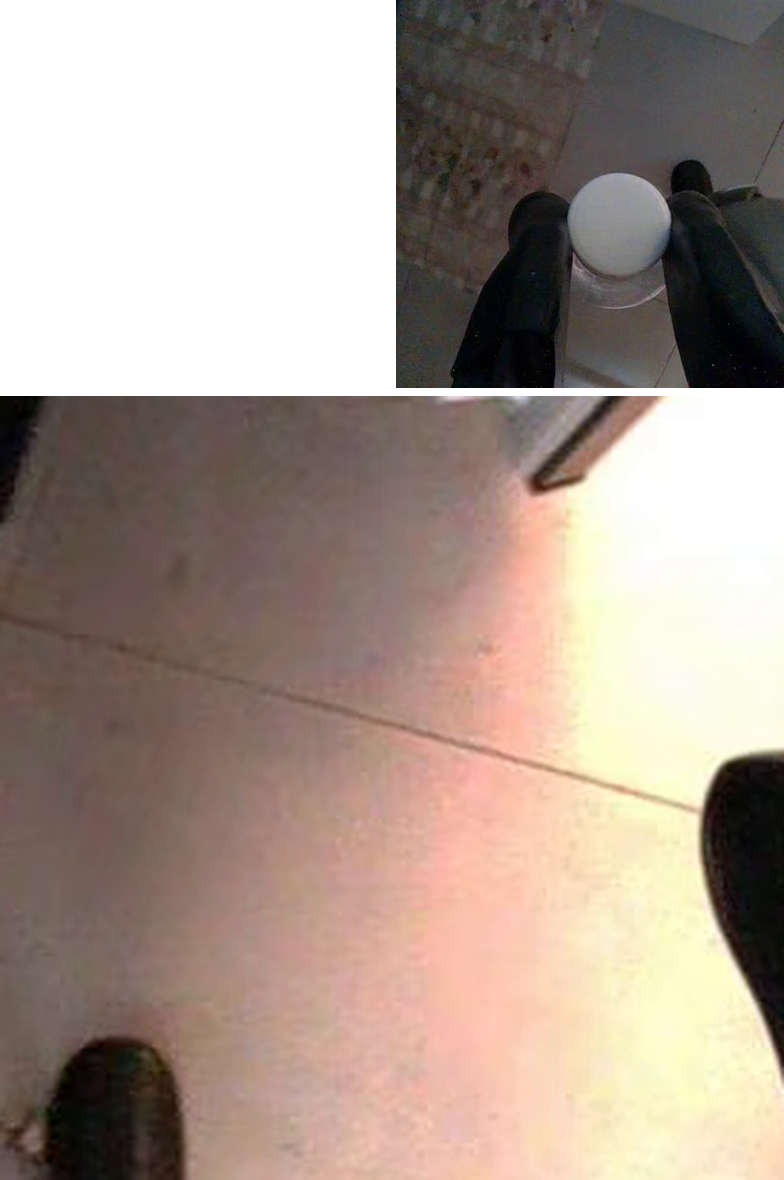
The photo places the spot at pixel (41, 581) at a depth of 62.2 cm.
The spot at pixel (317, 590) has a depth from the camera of 65.0 cm.
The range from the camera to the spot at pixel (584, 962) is 68.1 cm.
